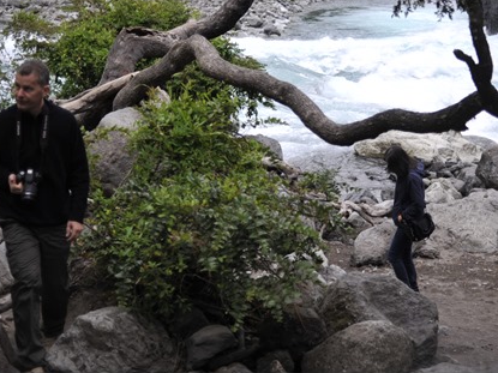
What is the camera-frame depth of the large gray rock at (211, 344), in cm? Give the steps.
Opposite edges: (186, 365), (235, 335)
True size across the view ≈ 32.9 cm
Apparent size = √((235 − 186)² + (365 − 335)²) = 57 px
Focal length ≈ 810 px
Depth = focal length × true size / apparent size = 810 × 32.9 / 57 = 467.5 cm
